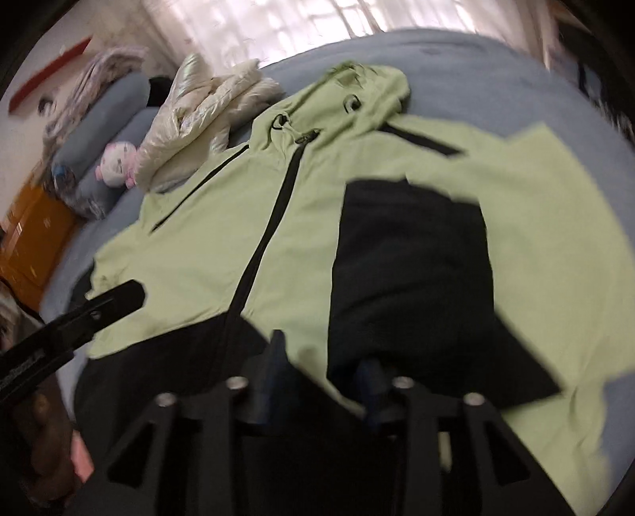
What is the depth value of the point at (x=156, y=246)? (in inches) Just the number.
11.1

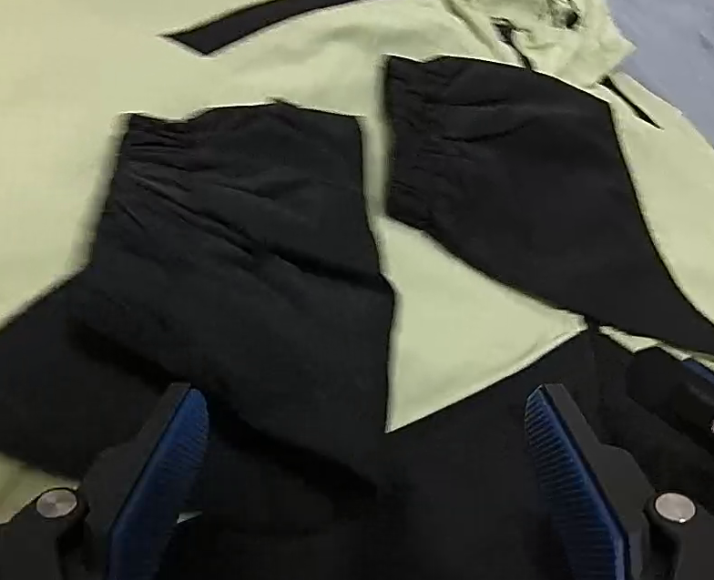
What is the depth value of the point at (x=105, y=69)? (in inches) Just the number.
8.5

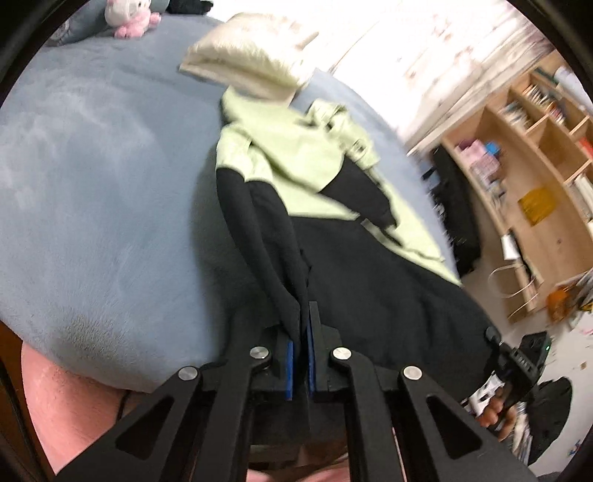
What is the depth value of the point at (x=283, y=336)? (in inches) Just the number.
3.5

